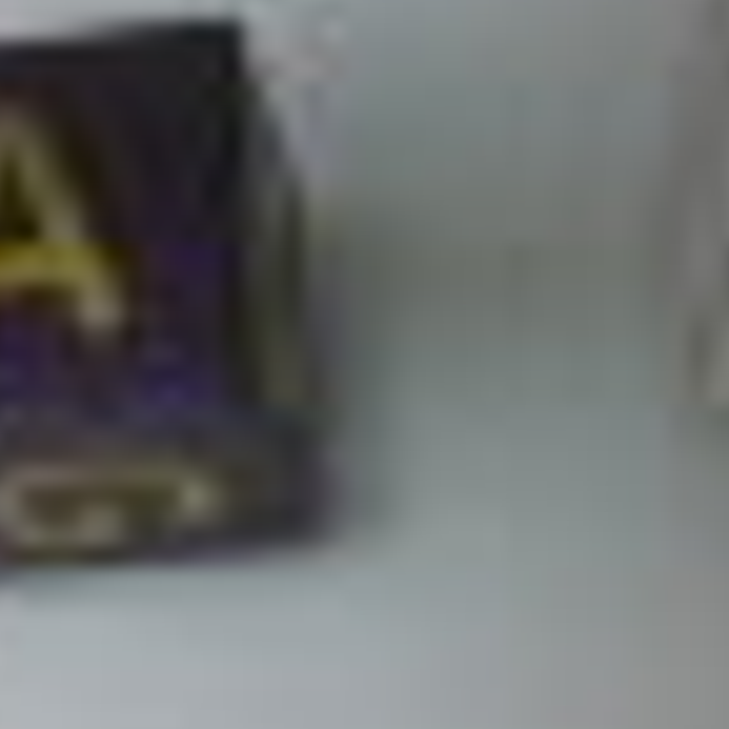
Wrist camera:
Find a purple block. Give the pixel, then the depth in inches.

(91, 293), 7.0 inches

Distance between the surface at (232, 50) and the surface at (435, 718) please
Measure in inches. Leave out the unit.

2.5

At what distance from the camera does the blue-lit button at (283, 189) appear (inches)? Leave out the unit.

not in the image

